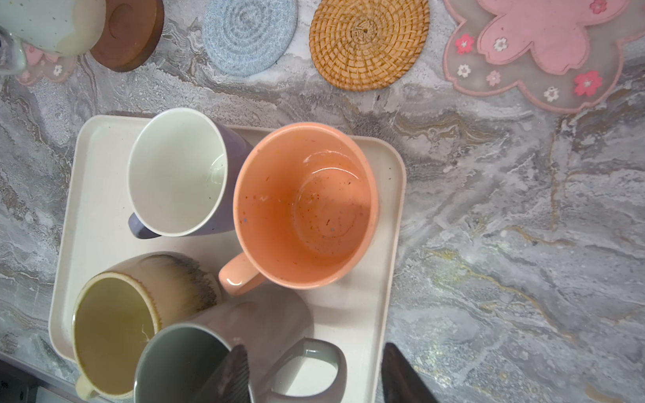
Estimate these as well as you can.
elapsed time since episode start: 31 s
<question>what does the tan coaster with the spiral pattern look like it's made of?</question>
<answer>woven rattan or wicker</answer>
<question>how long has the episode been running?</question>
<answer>31 s</answer>
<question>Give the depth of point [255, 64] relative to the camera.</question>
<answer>~10.6 inches</answer>
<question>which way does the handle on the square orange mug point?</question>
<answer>The orange mug is round, not square, and its handle points to the lower left.</answer>
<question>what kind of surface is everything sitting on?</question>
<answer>grey marble-patterned surface</answer>
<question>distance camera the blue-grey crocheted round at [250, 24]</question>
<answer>~10.8 inches</answer>
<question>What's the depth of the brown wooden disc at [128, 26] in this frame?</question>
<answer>~12.1 inches</answer>
